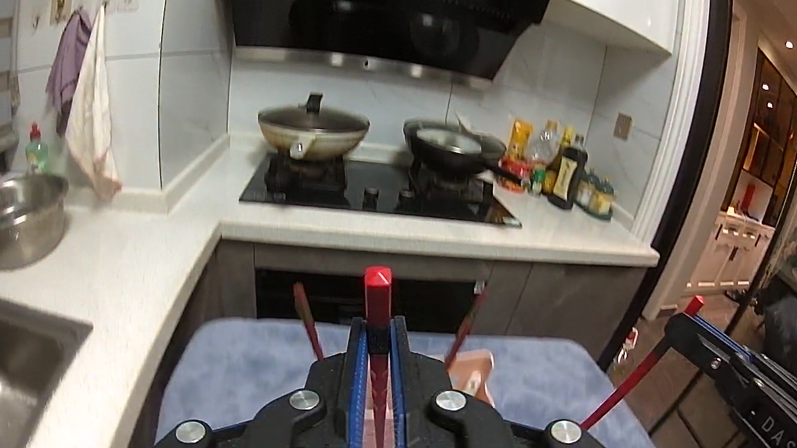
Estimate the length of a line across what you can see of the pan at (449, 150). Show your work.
Real size: about 14.3 cm
Edges: (461, 177), (470, 130)
Size in pixels = sqrt((470 - 461)^2 + (177 - 130)^2) = 48 px
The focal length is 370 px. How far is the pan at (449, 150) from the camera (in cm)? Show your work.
Distance from the camera = focal length * real size / size in pixels = 370 * 14.3 / 48 = 110.2 cm
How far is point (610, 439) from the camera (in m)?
0.416
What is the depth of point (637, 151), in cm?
110.7
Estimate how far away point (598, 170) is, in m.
1.341
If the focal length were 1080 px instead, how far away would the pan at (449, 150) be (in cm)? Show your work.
Distance from the camera = focal length * real size / size in pixels = 1080 * 14.3 / 48 = 321.8 cm
